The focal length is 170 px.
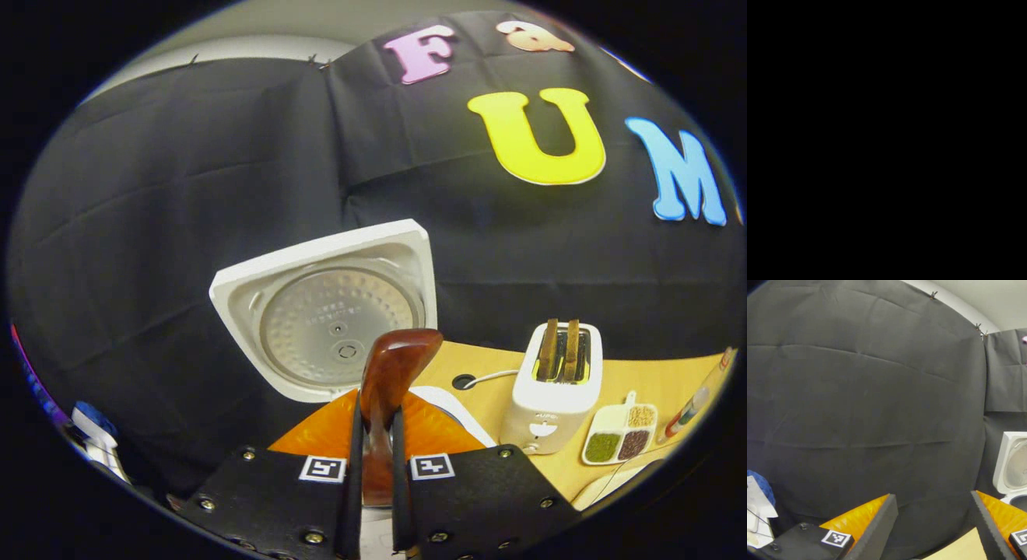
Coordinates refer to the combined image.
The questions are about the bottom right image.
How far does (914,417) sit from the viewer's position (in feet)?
2.68

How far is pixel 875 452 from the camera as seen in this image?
2.324ft

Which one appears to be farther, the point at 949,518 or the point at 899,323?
the point at 949,518

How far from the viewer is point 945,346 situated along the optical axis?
3.106 ft

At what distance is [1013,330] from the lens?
3.145 ft

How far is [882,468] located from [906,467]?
0.461 feet

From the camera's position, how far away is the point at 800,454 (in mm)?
548

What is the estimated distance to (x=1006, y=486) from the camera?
0.46m

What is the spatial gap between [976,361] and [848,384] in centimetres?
106.2

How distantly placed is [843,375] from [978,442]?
1.04 meters

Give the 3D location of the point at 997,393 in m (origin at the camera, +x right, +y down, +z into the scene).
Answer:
(0.850, -0.251, 1.072)

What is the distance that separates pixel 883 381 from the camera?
715 millimetres

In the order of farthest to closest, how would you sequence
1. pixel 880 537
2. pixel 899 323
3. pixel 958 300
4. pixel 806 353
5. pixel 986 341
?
pixel 958 300
pixel 986 341
pixel 899 323
pixel 806 353
pixel 880 537

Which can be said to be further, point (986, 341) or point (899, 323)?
point (986, 341)

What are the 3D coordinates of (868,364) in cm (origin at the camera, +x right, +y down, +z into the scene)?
(-8.9, -26.5, 67.2)

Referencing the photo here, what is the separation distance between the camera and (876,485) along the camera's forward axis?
705 millimetres

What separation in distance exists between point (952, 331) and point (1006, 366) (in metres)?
0.55
